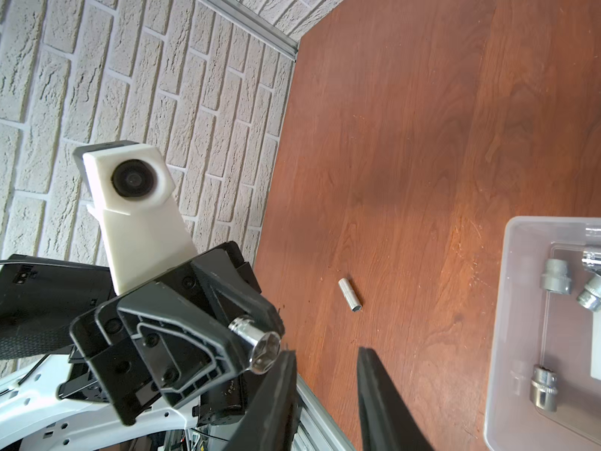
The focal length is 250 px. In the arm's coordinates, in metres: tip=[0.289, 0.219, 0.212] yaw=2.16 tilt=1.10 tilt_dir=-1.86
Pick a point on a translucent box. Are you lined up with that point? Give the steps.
Translucent box: at (499, 312)
Where the gripper would land if it went straight down: (515, 331)
Error right in the image ≈ 0.013 m, after correcting for the viewing angle (in raw pixels, the point is left of the landing spot)
Error up in the image ≈ 0.016 m
Image right, in the arm's axes = (cos(yaw), sin(yaw)) = (cos(2.16), sin(2.16)) = (-0.556, 0.831)
Image up, in the arm's axes = (-sin(yaw), cos(yaw)) = (-0.831, -0.556)
Move = error right × image right + error up × image up = 0.013 × (-0.556, 0.831) + 0.016 × (-0.831, -0.556) = (-0.021, 0.002) m
Goal = tip + move = (0.289, 0.219) + (-0.021, 0.002) = (0.268, 0.221) m
Distance to move = √((-0.021)² + 0.002²) = 0.021 m
Lined up (within 0.02 m)? 0.021 ≥ 0.02, so no
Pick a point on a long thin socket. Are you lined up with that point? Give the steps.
Long thin socket: at (350, 295)
Where the gripper would land if it went straight down: (515, 331)
Error right in the image ≈ -0.197 m
Error up in the image ≈ 0.031 m
Image right, in the arm's axes = (cos(yaw), sin(yaw)) = (cos(2.16), sin(2.16)) = (-0.556, 0.831)
Image up, in the arm's axes = (-sin(yaw), cos(yaw)) = (-0.831, -0.556)
Move = error right × image right + error up × image up = -0.197 × (-0.556, 0.831) + 0.031 × (-0.831, -0.556) = (0.084, -0.181) m
Goal = tip + move = (0.289, 0.219) + (0.084, -0.181) = (0.373, 0.038) m
Distance to move = √(0.084² + (-0.181)²) = 0.200 m
Lined up (within 0.02 m)? 0.200 ≥ 0.02, so no
